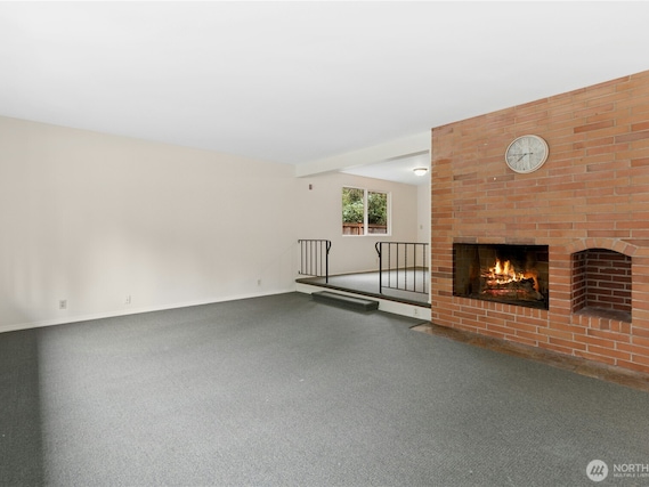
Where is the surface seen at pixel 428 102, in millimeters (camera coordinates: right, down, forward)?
(1047, -1426, 3495)

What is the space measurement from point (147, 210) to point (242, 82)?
2732mm

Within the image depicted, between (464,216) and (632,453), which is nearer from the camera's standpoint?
(632,453)

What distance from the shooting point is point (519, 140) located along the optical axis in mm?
3500

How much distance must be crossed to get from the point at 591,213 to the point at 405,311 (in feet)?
7.77

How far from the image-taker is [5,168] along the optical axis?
395 centimetres

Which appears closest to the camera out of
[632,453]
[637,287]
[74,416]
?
[632,453]

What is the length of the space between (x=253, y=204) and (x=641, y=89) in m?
5.04

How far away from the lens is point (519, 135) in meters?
3.52

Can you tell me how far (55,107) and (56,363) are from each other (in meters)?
2.59

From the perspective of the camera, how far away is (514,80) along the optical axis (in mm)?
3001

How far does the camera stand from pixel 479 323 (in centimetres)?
383

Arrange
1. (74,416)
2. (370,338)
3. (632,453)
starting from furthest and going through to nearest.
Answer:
(370,338)
(74,416)
(632,453)

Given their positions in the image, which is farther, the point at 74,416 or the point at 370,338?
the point at 370,338

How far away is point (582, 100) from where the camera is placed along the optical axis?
122 inches

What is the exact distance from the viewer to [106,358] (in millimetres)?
3135

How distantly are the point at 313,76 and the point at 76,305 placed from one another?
158 inches

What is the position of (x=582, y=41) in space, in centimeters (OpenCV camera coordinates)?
(178, -139, 239)

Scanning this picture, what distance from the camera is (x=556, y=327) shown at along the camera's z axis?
3.26 meters

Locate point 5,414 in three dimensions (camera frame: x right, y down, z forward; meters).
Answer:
(-1.97, 1.05, 2.15)

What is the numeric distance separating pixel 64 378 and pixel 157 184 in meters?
3.01

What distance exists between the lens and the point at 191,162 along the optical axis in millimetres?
5323

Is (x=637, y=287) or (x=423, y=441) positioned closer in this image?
(x=423, y=441)
